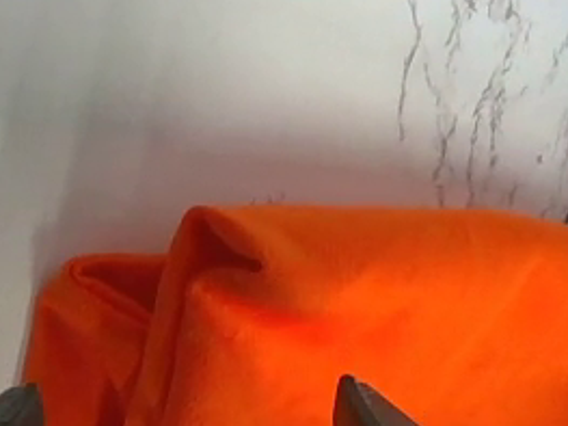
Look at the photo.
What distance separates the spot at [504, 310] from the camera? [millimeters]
Around 237 millimeters
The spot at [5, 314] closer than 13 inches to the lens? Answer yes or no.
Yes
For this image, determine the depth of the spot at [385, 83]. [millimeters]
Around 230 millimeters
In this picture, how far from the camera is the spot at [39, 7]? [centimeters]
Around 15.6 centimeters
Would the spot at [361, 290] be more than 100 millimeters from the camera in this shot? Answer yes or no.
Yes
